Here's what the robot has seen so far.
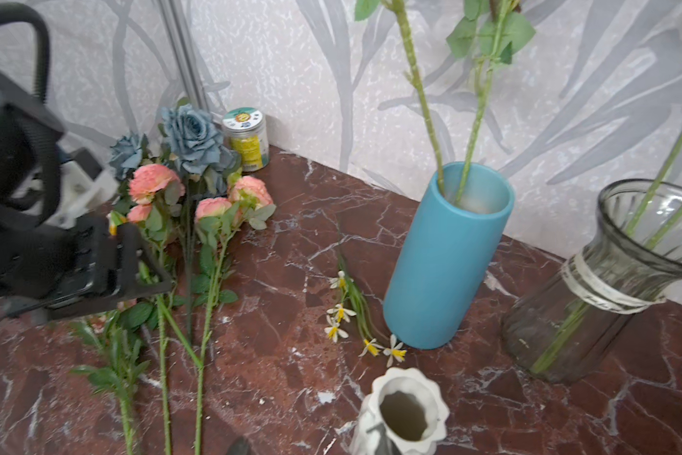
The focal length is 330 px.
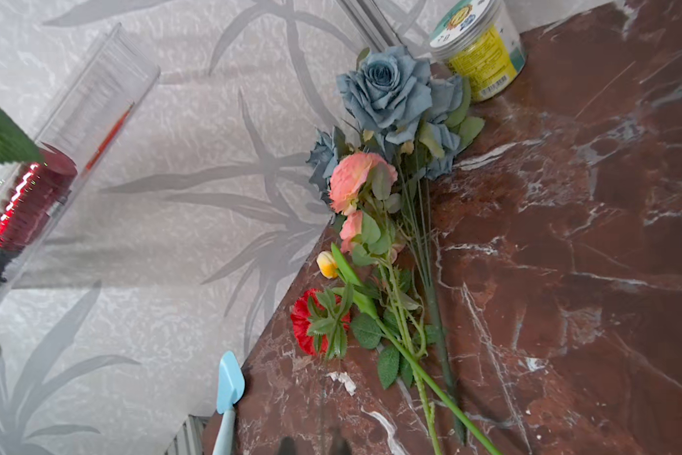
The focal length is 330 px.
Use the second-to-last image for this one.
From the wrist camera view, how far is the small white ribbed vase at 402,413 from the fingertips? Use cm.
18.5
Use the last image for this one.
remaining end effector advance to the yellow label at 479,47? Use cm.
37.7
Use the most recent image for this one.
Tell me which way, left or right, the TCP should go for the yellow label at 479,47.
right
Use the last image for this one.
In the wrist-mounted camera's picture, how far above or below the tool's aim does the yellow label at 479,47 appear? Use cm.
up by 12.5
